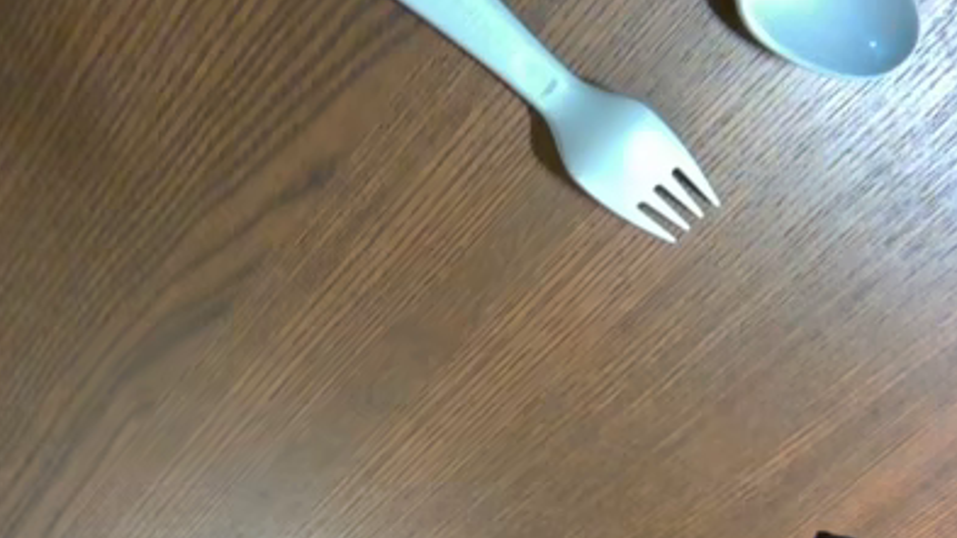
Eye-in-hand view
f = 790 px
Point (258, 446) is 0mm above the table.
